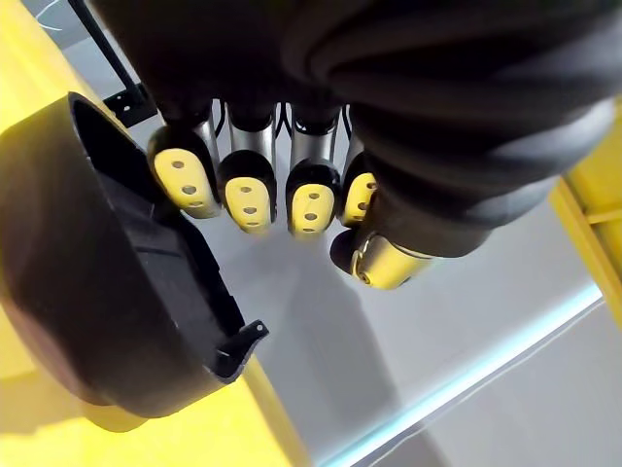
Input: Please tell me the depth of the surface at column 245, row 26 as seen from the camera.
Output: 5.8 cm.
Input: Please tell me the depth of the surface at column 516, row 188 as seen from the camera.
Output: 6.0 cm.
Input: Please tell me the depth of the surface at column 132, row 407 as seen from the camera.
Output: 10.1 cm.
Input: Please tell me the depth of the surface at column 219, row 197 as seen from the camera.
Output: 11.3 cm.
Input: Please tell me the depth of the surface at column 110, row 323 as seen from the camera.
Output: 9.3 cm.
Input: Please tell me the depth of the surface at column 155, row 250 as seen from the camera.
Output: 17.4 cm.
